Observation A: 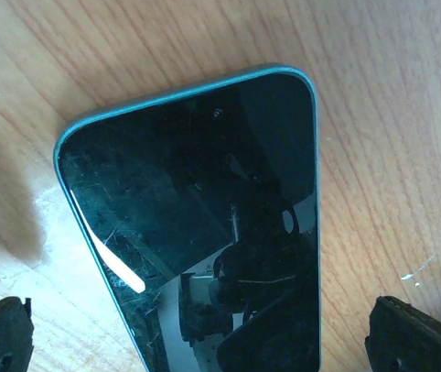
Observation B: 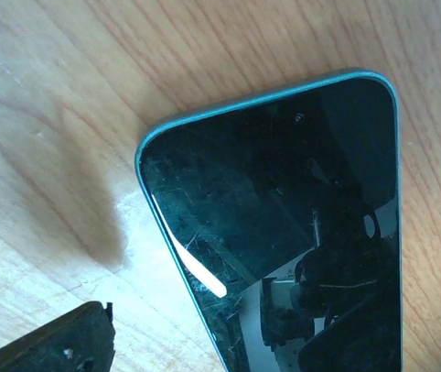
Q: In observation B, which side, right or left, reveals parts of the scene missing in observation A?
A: left
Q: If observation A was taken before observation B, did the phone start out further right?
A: no
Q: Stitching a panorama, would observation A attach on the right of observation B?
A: yes
